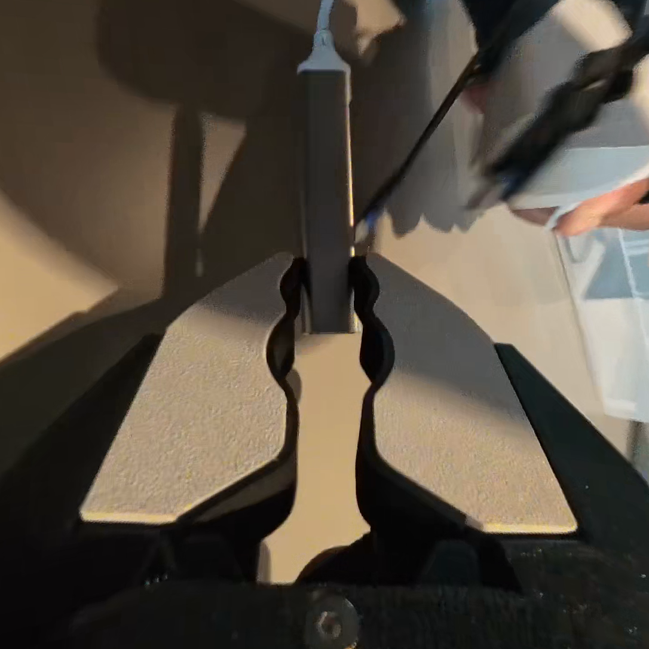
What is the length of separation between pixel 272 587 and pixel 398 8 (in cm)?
30.1

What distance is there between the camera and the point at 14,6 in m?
0.120

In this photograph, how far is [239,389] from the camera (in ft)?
0.276

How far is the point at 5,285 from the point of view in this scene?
11.7 centimetres

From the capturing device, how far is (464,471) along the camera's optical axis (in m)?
0.073

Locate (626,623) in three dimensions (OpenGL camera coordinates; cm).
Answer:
(3.4, -3.3, -5.7)

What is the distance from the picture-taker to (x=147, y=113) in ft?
0.482

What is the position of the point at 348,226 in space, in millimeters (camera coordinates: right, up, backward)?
(6, 27, -127)

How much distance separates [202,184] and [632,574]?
149 mm

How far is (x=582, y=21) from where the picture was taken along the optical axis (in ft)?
0.537

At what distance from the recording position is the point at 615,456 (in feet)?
0.248

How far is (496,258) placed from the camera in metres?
0.335

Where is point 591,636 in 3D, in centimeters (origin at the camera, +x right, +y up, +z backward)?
(2.9, -3.3, -5.4)

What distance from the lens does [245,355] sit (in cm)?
9.1
